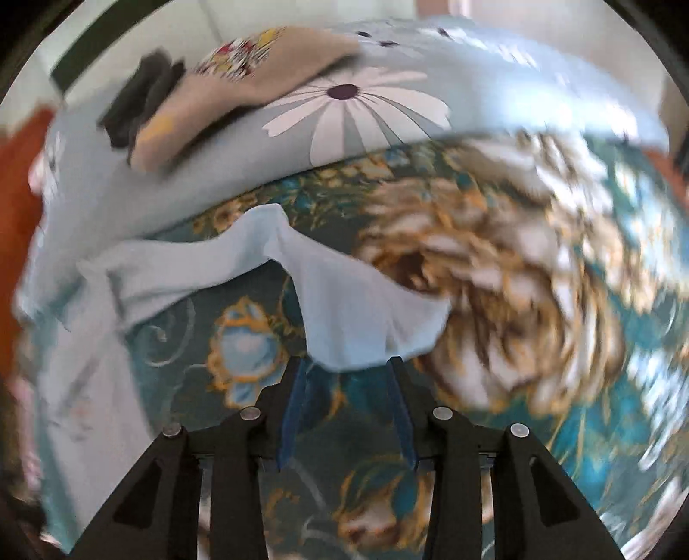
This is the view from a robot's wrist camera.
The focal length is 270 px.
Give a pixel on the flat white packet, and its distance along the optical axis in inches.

I can't spot any flat white packet.

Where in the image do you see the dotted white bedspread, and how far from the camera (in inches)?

I can't tell, because I don't see any dotted white bedspread.

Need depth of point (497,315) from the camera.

6.5 inches.

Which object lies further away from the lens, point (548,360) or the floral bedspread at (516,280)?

The floral bedspread at (516,280).

